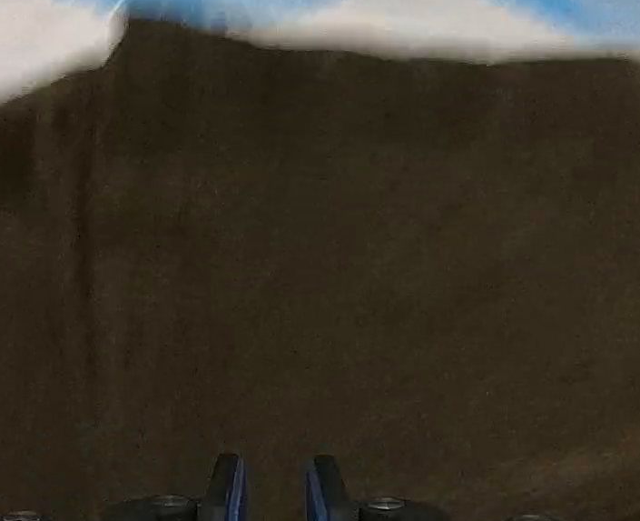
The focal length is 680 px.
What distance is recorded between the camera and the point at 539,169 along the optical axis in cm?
27.8

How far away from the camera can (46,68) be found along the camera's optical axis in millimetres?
314

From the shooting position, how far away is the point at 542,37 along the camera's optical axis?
42.5cm

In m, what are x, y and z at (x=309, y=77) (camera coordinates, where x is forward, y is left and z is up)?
(0.260, 0.004, 0.072)

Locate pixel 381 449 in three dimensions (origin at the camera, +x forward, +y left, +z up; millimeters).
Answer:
(209, -20, -59)

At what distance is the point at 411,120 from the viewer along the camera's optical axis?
267 mm

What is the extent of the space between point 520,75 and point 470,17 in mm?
137

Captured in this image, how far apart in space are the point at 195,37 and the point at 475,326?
0.15m

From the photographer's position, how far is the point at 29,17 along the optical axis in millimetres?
330

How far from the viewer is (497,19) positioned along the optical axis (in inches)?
16.70

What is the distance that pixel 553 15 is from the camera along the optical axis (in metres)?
0.45

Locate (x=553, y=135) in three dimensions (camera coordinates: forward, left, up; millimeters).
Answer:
(289, -105, 57)

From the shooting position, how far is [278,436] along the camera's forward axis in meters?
0.21

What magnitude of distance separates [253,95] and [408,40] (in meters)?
0.17

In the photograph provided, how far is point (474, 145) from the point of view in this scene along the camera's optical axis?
272 mm
